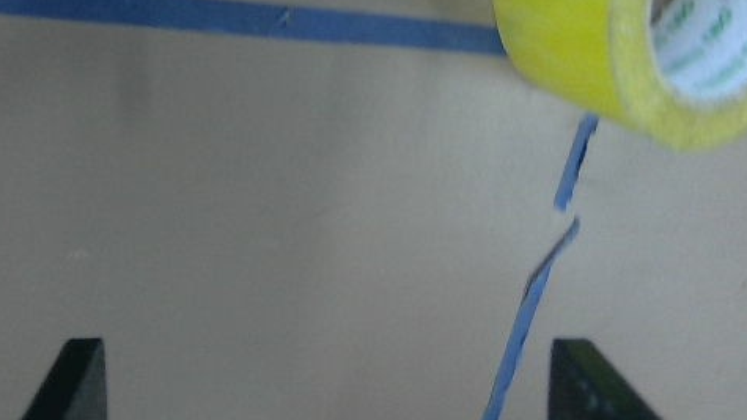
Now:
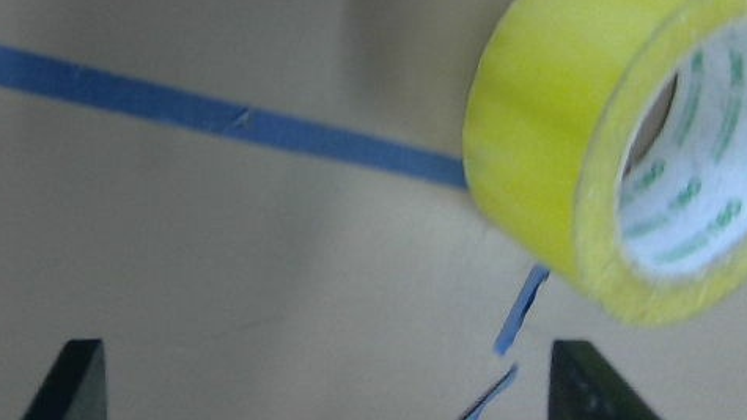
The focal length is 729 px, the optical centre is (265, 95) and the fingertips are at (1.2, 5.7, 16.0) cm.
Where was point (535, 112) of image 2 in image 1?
out of view
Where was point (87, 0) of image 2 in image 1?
out of view
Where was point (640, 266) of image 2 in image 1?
[682, 95]
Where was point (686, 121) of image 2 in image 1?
out of view
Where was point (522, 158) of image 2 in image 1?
[553, 10]
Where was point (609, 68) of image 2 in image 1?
out of view
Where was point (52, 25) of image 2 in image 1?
out of view
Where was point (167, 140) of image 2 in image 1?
[219, 49]
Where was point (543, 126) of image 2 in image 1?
out of view
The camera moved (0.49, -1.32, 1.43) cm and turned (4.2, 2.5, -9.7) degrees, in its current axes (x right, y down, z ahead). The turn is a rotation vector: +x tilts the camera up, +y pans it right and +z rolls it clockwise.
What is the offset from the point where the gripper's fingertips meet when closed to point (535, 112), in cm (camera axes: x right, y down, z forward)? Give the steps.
Same point in image 1: out of view, so can't triangulate
Estimated depth ≈ 20.5 cm
Right of the camera = (x − centre x) × depth / focal length = (535 − 265) × 20.5 / 729 = 7.6 cm
Down from the camera = (y − centre y) × depth / focal length = (112 − 95) × 20.5 / 729 = 0.5 cm
Offset = (right, down, depth) − fingertips = (7.6, 0.5, 20.5) − (1.2, 5.7, 16.0) = (6.4, -5.2, 4.5) cm
Between the fingers? no
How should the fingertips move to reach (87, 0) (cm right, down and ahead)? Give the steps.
Same point in image 1: out of view, so can't triangulate
Estimated depth ≈ 17.7 cm
Right of the camera = (x − centre x) × depth / focal length = (87 − 265) × 17.7 / 729 = -4.3 cm
Down from the camera = (y − centre y) × depth / focal length = (0 − 95) × 17.7 / 729 = -2.3 cm
Offset = (right, down, depth) − fingertips = (-4.3, -2.3, 17.7) − (1.2, 5.7, 16.0) = (-5.5, -8.0, 1.7) cm
Between the fingers? no
